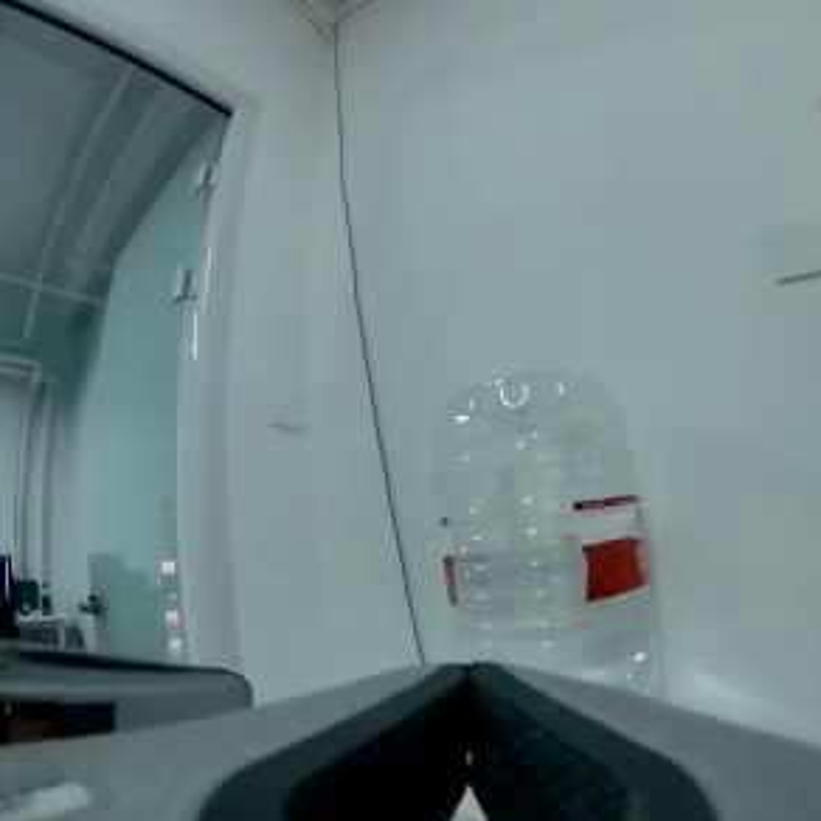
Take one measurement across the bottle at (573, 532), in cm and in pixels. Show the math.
Real size ≈ 23.0 cm
Edges: (443, 546), (645, 525)
Size in the image = √((645 - 443)² + (546 - 525)²) = 203 px
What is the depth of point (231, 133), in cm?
91.2
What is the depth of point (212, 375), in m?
0.81
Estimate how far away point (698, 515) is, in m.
0.56
